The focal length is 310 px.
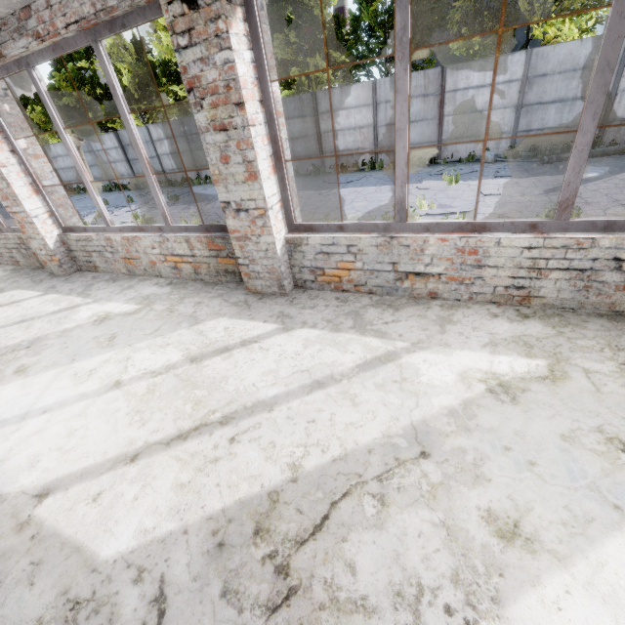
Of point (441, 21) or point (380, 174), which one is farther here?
point (441, 21)

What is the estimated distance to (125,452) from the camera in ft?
7.45

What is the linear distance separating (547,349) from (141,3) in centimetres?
469

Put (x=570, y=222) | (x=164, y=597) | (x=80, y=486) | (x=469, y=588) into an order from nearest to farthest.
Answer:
(x=469, y=588)
(x=164, y=597)
(x=80, y=486)
(x=570, y=222)

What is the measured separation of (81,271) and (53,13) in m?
3.79

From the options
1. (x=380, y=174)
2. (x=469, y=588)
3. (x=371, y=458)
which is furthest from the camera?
(x=380, y=174)

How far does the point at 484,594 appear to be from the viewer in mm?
1369

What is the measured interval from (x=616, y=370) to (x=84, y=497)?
3744mm

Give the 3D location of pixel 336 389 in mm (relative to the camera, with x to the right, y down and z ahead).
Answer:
(190, 608, 2479)

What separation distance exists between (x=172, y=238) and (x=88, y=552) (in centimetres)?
359

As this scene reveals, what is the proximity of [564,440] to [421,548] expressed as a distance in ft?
3.63

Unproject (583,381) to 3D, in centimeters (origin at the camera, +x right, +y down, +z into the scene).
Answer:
(191, 49, 220)

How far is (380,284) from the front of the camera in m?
3.47

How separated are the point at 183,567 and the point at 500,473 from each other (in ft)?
5.88

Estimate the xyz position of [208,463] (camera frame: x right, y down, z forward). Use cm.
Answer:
(-70, 101, 210)

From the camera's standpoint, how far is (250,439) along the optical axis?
7.23ft

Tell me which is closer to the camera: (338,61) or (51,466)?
(51,466)

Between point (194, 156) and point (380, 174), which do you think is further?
point (194, 156)

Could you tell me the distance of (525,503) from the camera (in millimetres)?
1634

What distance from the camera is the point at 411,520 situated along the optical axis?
1.65 meters

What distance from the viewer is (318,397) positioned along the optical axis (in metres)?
2.43

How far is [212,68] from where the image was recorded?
2707 millimetres

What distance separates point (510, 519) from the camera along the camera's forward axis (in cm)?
159
